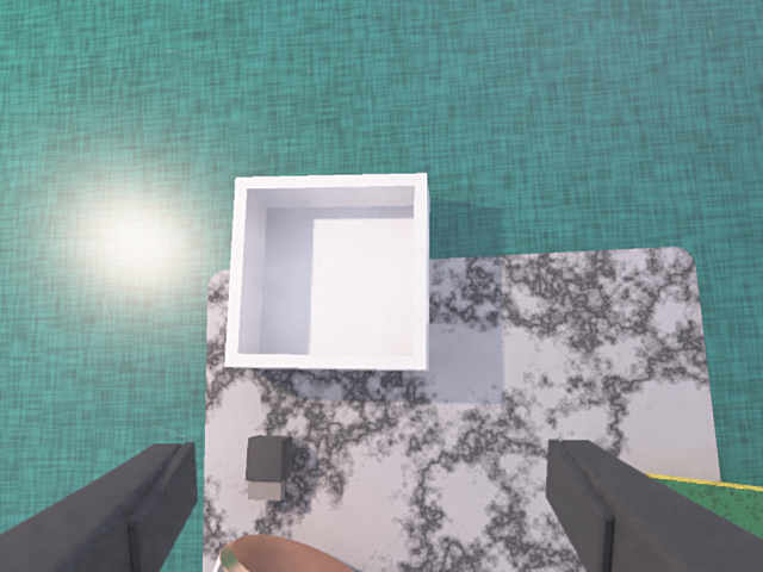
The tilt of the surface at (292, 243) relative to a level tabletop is 0°.
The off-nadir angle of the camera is 11°.
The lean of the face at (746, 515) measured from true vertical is 90°.
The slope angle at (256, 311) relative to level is 88°.
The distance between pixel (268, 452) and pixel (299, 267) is 10 centimeters.
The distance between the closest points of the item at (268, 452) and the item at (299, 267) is 4 centimeters.
